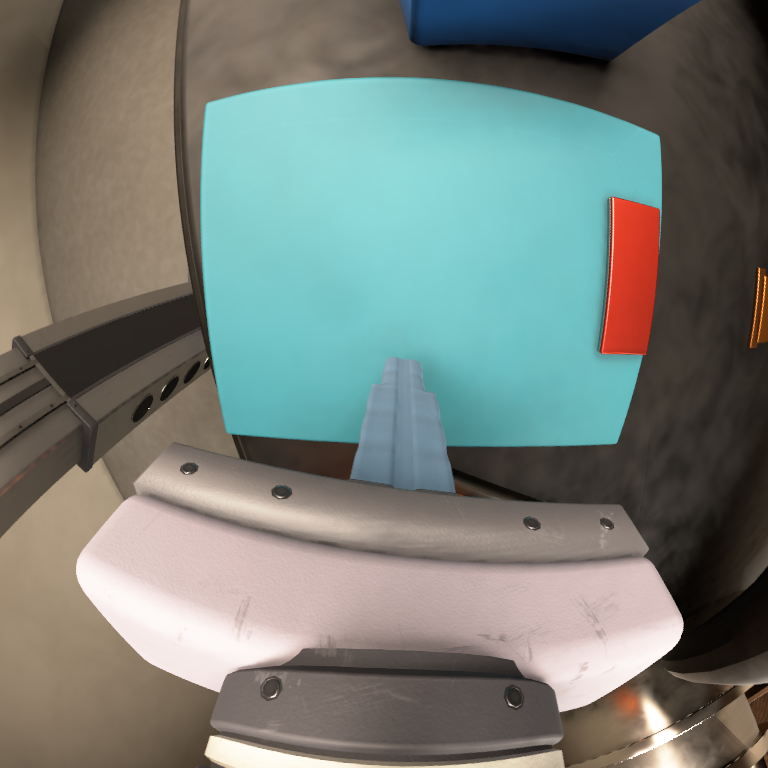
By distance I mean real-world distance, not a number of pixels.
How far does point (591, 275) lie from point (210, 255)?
0.281 meters

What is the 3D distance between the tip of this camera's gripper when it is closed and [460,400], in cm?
6.7

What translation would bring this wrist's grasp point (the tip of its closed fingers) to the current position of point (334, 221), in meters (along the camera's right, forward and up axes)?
(-0.043, -0.002, 0.103)

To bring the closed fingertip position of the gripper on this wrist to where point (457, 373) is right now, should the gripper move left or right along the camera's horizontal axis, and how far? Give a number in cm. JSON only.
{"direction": "right", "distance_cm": 4.3}

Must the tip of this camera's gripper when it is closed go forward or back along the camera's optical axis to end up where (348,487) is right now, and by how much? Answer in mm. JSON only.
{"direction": "back", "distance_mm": 132}

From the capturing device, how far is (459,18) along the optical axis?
119mm

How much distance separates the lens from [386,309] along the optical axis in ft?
0.748

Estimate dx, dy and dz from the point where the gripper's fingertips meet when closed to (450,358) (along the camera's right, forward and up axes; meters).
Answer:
(0.037, 0.031, 0.014)

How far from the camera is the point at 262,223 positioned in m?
0.207

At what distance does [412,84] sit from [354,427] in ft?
0.849

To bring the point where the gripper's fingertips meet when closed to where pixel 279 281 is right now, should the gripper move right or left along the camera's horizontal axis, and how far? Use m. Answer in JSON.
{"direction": "left", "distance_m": 0.084}

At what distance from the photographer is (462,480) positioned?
10.70 inches

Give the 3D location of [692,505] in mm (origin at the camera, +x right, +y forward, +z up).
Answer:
(420, 305, -165)

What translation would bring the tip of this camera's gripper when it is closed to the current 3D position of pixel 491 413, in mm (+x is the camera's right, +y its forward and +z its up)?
(73, 47, -27)

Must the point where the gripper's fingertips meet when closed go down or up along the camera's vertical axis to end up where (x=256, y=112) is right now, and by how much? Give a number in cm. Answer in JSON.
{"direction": "up", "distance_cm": 18.7}

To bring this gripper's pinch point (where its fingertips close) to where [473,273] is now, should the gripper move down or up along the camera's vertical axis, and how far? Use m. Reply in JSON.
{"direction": "up", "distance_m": 0.070}

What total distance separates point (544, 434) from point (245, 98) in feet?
1.156

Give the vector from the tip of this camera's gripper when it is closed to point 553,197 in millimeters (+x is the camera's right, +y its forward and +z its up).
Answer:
(106, -19, 124)

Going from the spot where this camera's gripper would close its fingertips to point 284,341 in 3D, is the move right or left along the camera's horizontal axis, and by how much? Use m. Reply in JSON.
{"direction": "left", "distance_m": 0.083}

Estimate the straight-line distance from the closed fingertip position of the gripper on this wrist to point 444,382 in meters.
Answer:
0.052
